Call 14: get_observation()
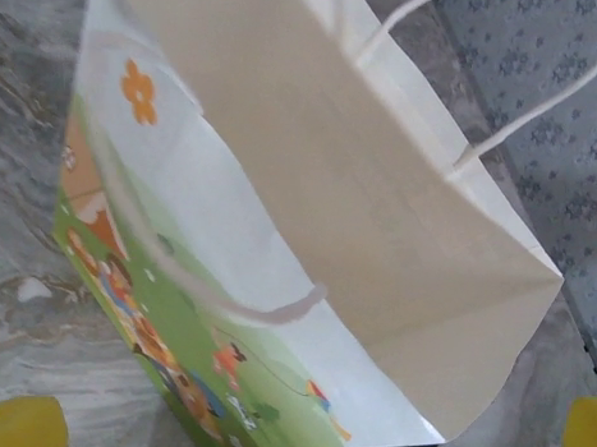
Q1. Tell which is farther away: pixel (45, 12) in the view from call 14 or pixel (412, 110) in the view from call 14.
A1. pixel (45, 12) in the view from call 14

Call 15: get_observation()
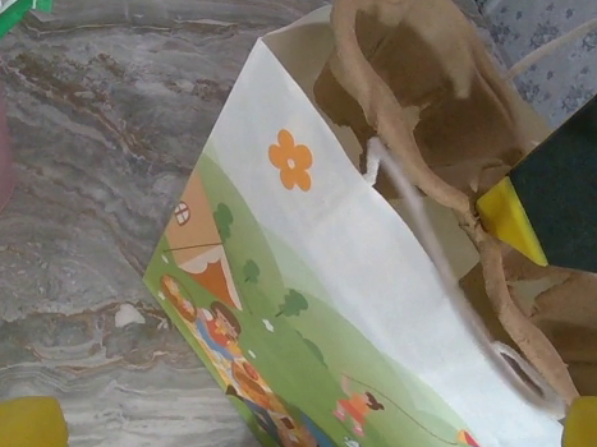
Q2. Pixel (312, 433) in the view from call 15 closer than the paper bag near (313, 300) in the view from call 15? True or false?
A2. false

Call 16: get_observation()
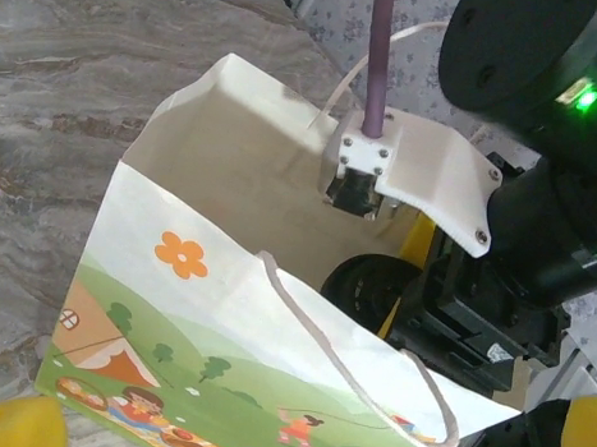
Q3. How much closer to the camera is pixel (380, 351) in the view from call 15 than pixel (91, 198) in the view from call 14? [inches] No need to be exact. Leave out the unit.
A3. 3

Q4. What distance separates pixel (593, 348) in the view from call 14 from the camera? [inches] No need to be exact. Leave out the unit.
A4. 27

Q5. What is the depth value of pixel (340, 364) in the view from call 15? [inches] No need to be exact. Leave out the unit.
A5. 10

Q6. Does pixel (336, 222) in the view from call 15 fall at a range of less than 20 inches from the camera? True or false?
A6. true

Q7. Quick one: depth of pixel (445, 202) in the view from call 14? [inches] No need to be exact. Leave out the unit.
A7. 10

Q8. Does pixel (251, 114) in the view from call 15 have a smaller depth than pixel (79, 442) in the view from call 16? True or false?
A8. true

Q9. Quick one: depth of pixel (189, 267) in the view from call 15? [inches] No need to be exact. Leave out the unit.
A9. 13

